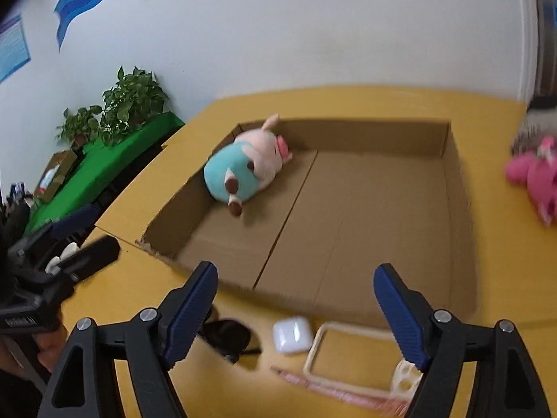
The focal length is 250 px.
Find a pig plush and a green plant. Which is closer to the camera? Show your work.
Pig plush: at (245, 167), depth ≈ 40.1 cm
Green plant: at (137, 98), depth ≈ 96.9 cm
Depths: 40.1 < 96.9
Answer: pig plush
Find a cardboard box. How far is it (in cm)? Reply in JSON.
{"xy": [365, 194], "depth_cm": 40.2}
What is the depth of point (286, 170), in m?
0.495
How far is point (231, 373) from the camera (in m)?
0.234
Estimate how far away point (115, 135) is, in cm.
104.3
